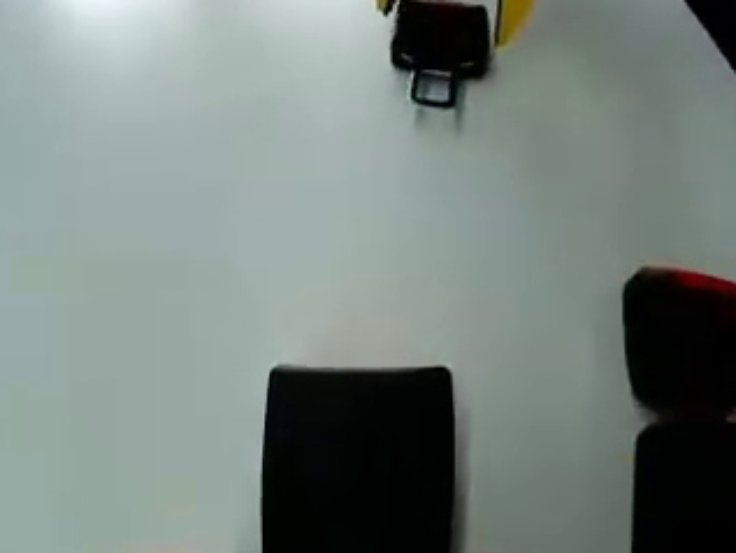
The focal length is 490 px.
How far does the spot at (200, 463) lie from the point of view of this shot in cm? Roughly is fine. 14 cm
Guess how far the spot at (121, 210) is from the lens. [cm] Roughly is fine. 19 cm
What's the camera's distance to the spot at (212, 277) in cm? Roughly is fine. 17 cm
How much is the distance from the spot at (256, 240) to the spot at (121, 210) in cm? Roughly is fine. 6 cm
